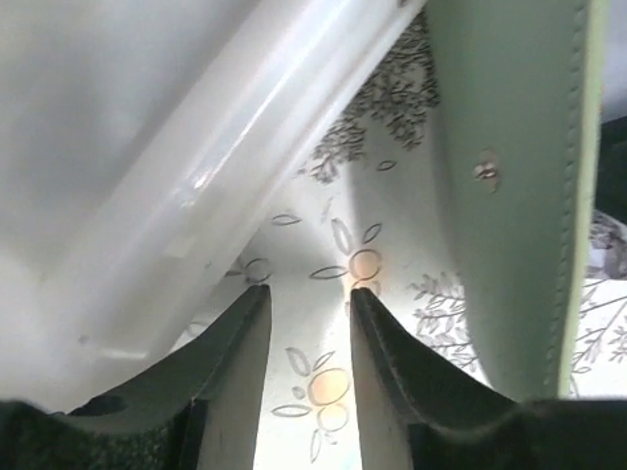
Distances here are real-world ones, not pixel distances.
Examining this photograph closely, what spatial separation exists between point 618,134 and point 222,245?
0.098 meters

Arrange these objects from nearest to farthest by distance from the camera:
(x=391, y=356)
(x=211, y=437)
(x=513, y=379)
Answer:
(x=211, y=437) → (x=391, y=356) → (x=513, y=379)

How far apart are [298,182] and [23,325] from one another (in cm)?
7.4

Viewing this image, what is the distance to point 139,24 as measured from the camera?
0.130 m

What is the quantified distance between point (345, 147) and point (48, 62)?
0.245 ft

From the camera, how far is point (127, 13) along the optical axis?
12.8cm

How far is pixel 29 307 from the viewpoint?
0.431ft

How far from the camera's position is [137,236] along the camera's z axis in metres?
0.137

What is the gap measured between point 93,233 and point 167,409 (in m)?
0.073

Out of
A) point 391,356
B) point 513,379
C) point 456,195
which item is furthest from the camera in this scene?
point 456,195

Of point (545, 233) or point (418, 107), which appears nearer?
point (545, 233)

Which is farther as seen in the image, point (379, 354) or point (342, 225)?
point (342, 225)

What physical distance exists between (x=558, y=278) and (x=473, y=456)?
65mm

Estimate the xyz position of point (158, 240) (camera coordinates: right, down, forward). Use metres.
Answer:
(-0.038, 0.001, 0.140)

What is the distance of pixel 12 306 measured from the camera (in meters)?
0.130

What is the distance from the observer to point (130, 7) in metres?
0.128

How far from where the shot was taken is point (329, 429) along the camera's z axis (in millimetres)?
167

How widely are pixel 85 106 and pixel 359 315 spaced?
7.7 centimetres

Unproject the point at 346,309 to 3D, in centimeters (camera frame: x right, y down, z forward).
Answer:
(0.9, 2.1, 16.2)

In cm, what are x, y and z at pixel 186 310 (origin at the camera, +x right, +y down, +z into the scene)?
(-3.2, 1.9, 14.6)

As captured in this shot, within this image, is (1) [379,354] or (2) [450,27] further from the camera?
(2) [450,27]

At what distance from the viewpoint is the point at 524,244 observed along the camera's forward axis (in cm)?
10.9

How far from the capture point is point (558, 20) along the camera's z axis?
8.9cm
